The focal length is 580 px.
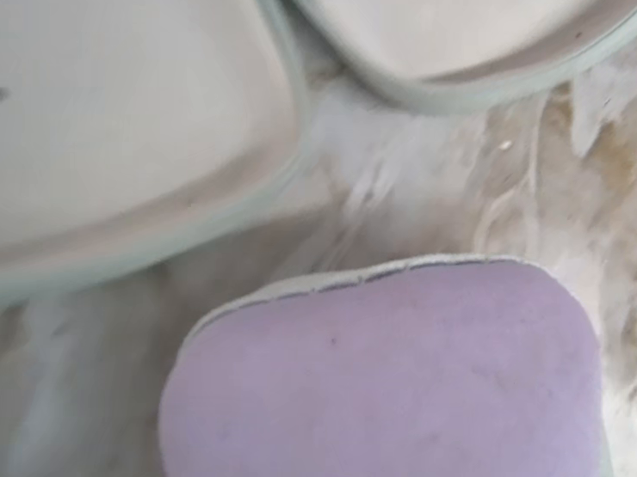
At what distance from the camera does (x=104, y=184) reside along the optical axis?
123mm

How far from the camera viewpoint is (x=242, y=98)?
0.123 meters

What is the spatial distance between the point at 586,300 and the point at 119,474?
0.107m

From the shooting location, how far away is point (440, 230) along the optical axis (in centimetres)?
13.3

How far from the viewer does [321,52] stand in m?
0.141

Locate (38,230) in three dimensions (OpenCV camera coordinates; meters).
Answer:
(-0.049, -0.001, 0.117)

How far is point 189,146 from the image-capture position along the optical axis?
0.405 ft

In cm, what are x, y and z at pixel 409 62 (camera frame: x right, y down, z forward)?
(2.2, -3.8, 13.3)

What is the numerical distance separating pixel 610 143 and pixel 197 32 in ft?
0.337

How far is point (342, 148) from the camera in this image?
136 mm

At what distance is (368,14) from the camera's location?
0.454 ft

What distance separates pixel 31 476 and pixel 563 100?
0.140 meters

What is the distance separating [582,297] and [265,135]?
0.081 m

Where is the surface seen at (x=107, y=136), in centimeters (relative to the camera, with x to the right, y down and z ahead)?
(-4.0, -1.9, 12.6)

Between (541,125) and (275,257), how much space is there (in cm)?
7.4

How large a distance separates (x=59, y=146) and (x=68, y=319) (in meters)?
0.031

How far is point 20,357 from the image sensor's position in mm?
122

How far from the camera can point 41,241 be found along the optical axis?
11.7 cm
